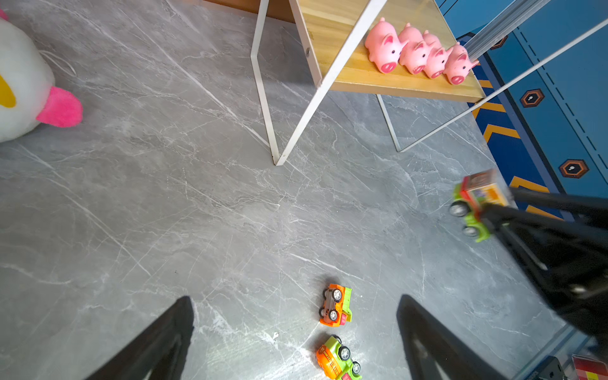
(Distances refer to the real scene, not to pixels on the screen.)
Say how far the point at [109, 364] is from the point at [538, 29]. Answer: 96.3 cm
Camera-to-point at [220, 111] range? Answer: 32.7 cm
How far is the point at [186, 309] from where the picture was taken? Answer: 8.7 cm
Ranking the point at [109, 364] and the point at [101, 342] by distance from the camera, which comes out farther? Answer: The point at [101, 342]
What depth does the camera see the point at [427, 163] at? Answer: 48.3 cm
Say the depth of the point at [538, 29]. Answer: 56.4 cm
